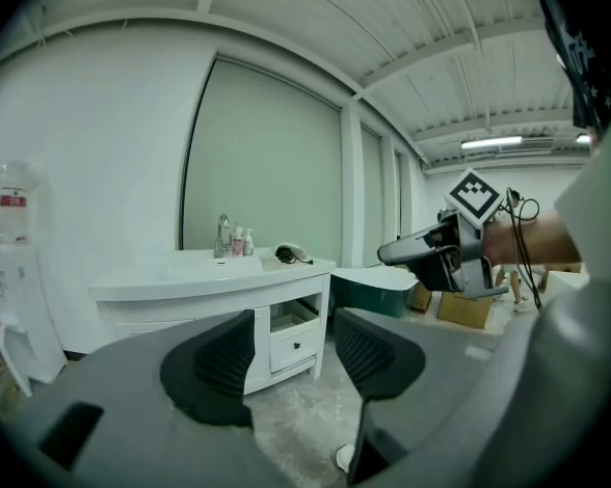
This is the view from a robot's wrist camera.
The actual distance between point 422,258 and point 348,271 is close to 102.8 centimeters.
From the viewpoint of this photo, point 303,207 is 145.3 centimeters away.
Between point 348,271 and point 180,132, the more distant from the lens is point 348,271.
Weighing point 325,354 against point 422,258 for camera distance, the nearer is point 422,258.
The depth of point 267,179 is 120.6 centimeters.
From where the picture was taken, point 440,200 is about 313.5 centimeters away.
